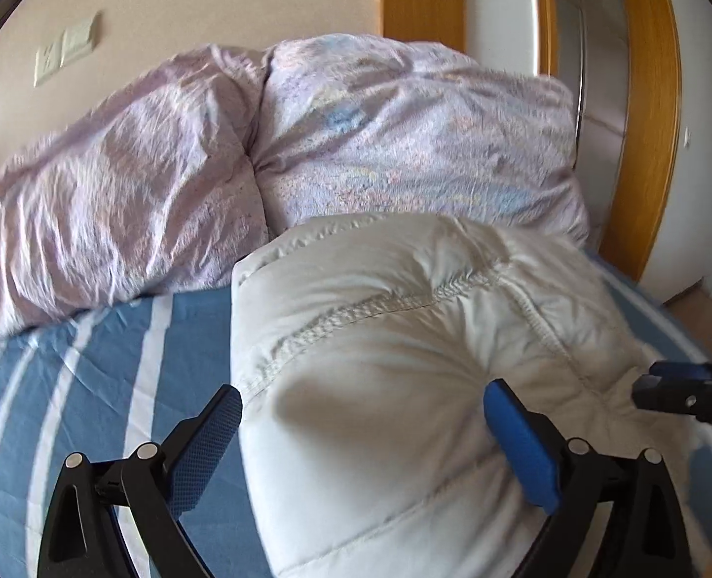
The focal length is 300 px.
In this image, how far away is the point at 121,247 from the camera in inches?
10.99

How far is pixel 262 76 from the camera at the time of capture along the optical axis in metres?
0.324

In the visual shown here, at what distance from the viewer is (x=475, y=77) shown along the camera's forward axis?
341mm

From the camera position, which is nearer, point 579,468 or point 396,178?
point 579,468

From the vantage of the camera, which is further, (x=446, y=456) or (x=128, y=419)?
(x=128, y=419)

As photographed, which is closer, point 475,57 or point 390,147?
point 390,147

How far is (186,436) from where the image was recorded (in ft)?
0.232

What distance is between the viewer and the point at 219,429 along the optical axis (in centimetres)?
8.8

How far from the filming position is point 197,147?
0.297 metres

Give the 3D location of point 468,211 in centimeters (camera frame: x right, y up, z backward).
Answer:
(15.0, 10.4, -37.8)

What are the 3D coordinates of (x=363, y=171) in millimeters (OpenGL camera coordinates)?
(9, 143, -351)

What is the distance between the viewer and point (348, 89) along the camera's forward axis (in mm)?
316

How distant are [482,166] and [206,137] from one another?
1.145ft

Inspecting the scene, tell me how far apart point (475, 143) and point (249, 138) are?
30.7 cm

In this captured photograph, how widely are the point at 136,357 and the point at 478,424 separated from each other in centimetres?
31.6

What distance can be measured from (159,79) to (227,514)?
1.636 ft

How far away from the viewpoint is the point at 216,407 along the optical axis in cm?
8.8
